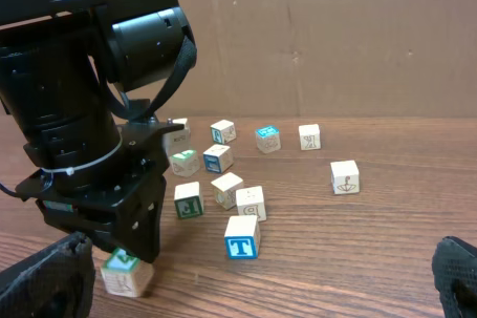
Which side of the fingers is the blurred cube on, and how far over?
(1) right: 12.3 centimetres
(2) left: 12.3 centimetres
(2) left: 12.3 centimetres
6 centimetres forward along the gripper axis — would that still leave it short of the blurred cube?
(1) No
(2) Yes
(2) Yes
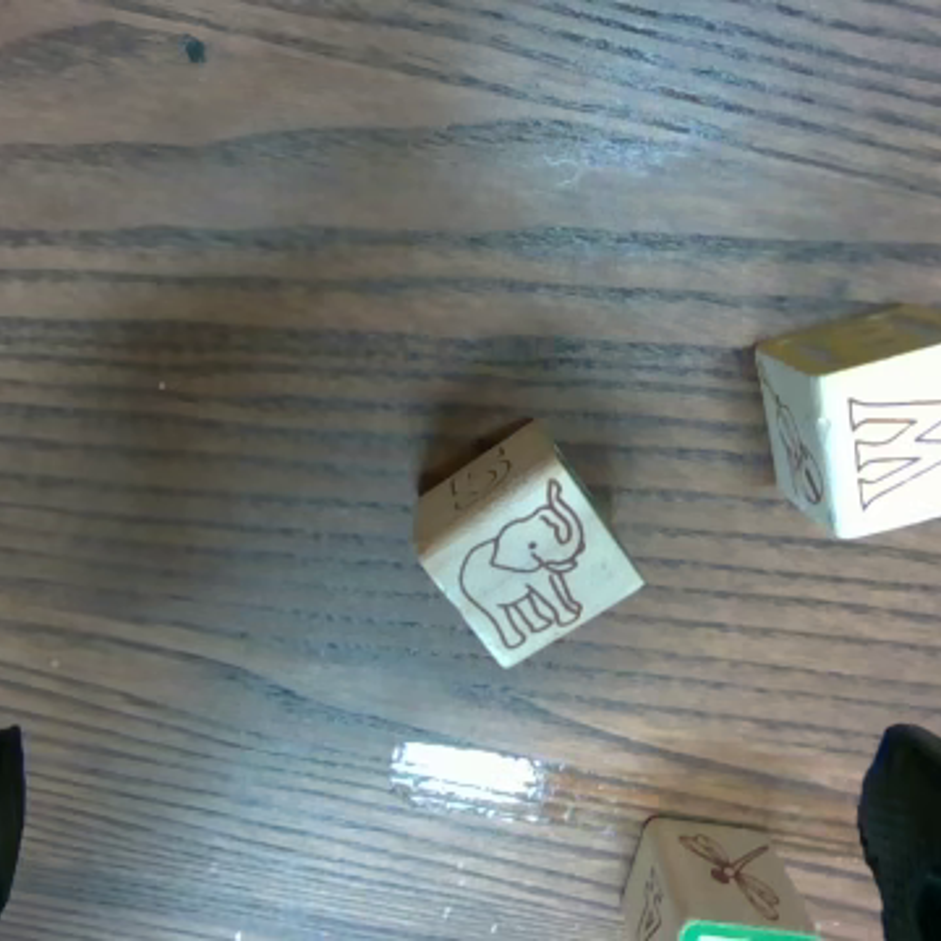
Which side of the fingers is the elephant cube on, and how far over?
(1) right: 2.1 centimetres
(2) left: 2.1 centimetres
(1) right: 2.1 centimetres
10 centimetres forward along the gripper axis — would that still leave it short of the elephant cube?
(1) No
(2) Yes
(1) No
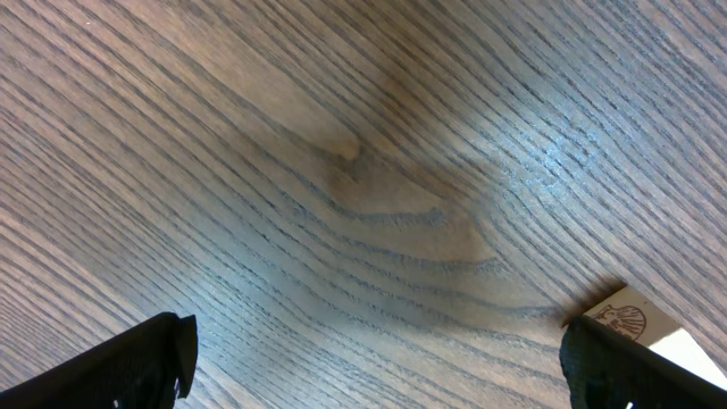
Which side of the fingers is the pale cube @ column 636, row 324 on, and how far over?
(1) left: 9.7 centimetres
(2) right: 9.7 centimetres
(2) right: 9.7 centimetres
